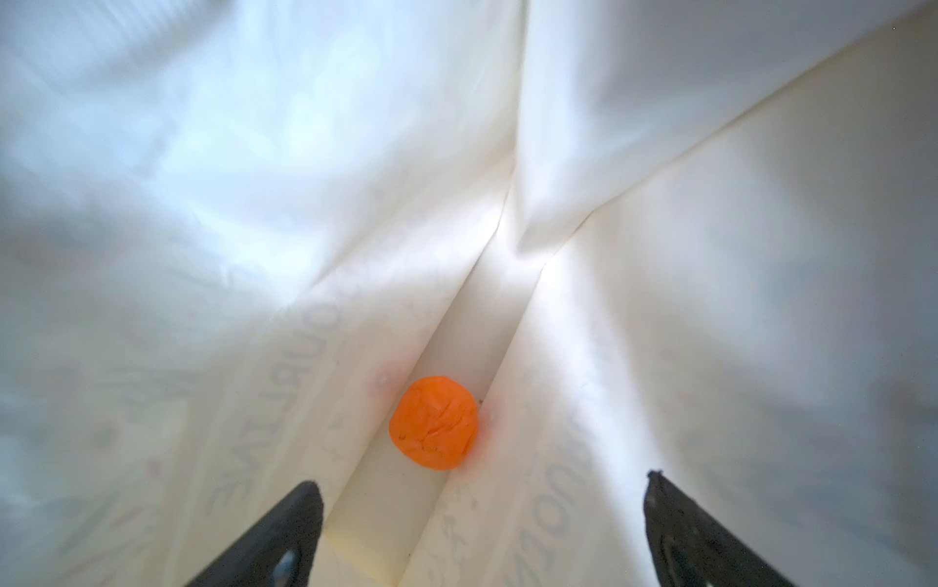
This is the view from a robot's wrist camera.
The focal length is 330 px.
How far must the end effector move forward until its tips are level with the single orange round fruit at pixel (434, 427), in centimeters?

roughly 12.3 centimeters

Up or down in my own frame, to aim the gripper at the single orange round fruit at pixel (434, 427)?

down

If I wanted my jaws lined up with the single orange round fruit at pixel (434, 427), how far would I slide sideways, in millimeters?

30 millimeters left

